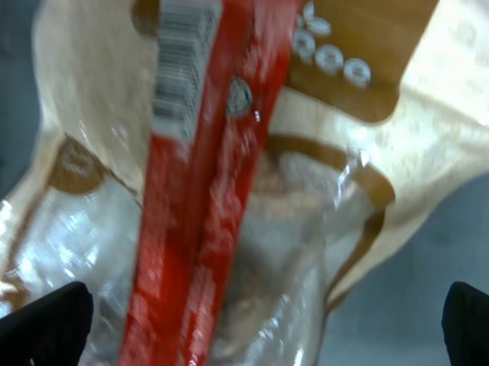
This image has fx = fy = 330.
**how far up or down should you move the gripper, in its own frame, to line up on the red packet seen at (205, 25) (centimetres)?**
7.2 centimetres up

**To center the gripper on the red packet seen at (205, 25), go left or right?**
left

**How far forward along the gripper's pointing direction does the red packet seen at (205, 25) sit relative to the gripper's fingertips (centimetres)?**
0.9 centimetres

